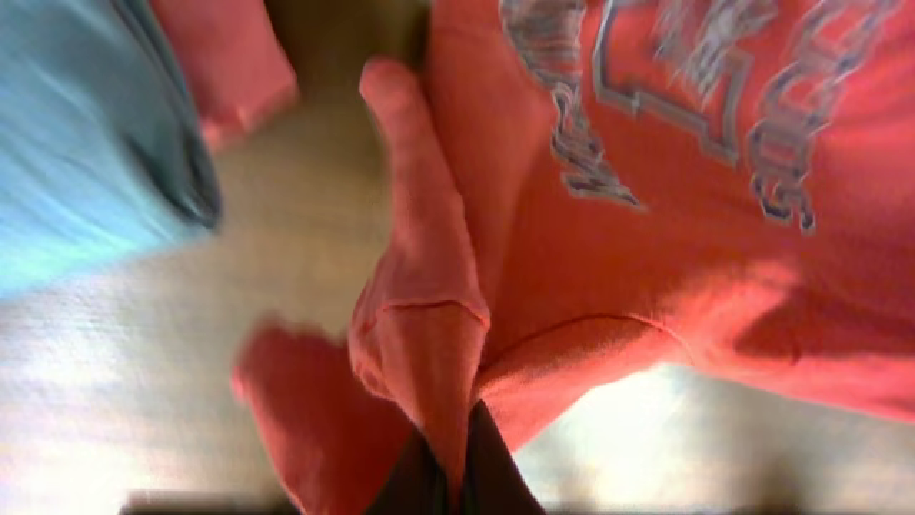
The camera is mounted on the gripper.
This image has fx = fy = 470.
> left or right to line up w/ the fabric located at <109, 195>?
left
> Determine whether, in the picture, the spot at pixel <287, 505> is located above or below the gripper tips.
below
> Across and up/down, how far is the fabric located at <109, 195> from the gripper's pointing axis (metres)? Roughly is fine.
left 0.12 m, up 0.02 m
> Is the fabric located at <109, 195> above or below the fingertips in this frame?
above
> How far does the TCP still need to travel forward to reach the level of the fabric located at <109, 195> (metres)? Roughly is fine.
0.08 m
